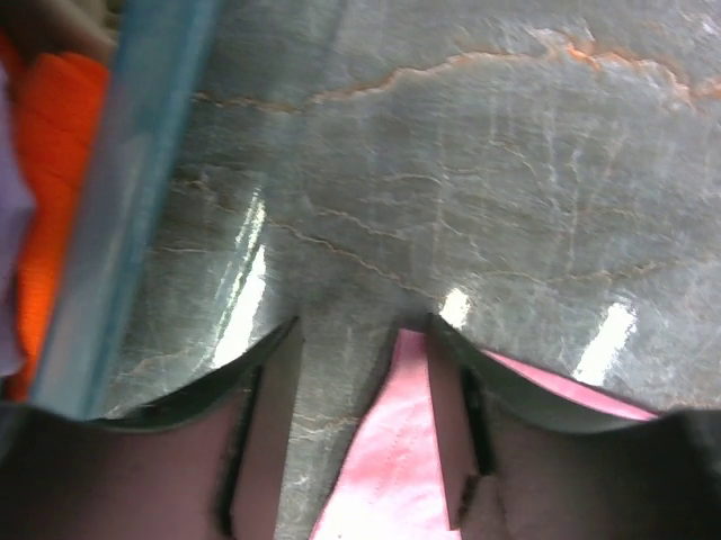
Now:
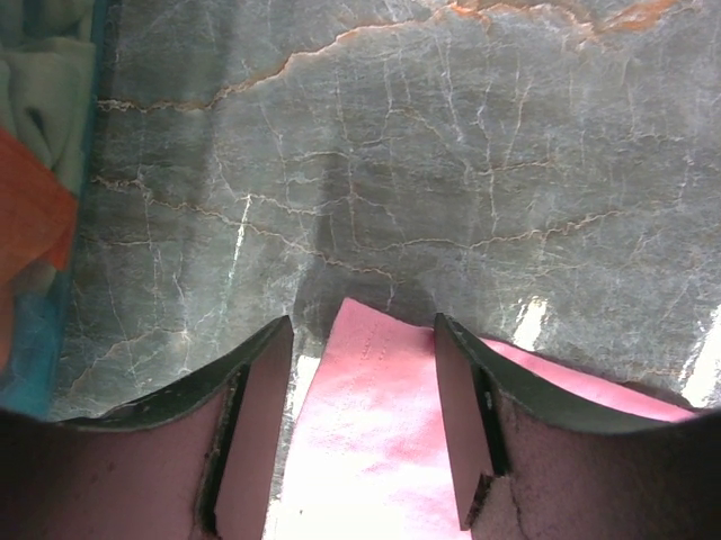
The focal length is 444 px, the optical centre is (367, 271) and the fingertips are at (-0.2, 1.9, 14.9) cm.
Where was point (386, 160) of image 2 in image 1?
[479, 191]
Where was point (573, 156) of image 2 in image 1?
[650, 208]
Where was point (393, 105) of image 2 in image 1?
[495, 137]
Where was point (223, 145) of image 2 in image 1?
[308, 155]
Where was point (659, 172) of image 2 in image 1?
[717, 229]
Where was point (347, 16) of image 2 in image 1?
[463, 39]
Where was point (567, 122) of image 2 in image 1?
[650, 175]
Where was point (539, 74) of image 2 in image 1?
[634, 127]
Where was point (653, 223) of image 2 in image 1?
[704, 273]
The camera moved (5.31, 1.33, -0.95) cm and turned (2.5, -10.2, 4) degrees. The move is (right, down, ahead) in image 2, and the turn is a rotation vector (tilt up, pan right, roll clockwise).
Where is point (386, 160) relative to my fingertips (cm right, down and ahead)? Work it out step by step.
In image 1: (479, 191)
Lens distortion: small
With the camera's turn undone = (479, 191) rotated by (-2.5, 10.2, -4) degrees = (561, 196)
Parallax in x = 561 - 386 = 175 px
Pixels from centre = 561 - 367 = 194 px
Depth = (focal length · move right - pixels from centre · move ahead) / parallax = (444 · 5.31 - 194 · (-0.95)) / 175 = (2357.64 - (-184.3)) / 175 = 2541.94 / 175 = 14.5 cm
Right of the camera = (x - centre x) · depth / focal length = (386 - 367) · 14.5 / 444 = 0.6 cm
Down from the camera = (y - centre y) · depth / focal length = (160 - 271) · 14.5 / 444 = -3.6 cm
Offset = (right, down, depth) - fingertips = (0.6, -3.6, 14.5) - (-0.2, 1.9, 14.9) = (0.8, -5.5, -0.4) cm
Between the fingers? no
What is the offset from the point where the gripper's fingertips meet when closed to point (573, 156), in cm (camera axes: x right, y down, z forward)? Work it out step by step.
In image 1: (650, 208)
Lens distortion: small
With the camera's turn undone = (650, 208) rotated by (-2.5, 10.2, -4) degrees = (769, 195)
Parallax in x = 769 - 573 = 196 px
Pixels from centre = 769 - 367 = 402 px
Depth = (focal length · move right - pixels from centre · move ahead) / parallax = (444 · 5.31 - 402 · (-0.95)) / 196 = (2357.64 - (-381.9)) / 196 = 2739.54 / 196 = 14.0 cm
Right of the camera = (x - centre x) · depth / focal length = (573 - 367) · 14.0 / 444 = 6.5 cm
Down from the camera = (y - centre y) · depth / focal length = (156 - 271) · 14.0 / 444 = -3.6 cm
Offset = (right, down, depth) - fingertips = (6.5, -3.6, 14.0) - (-0.2, 1.9, 14.9) = (6.7, -5.5, -0.9) cm
Between the fingers? no
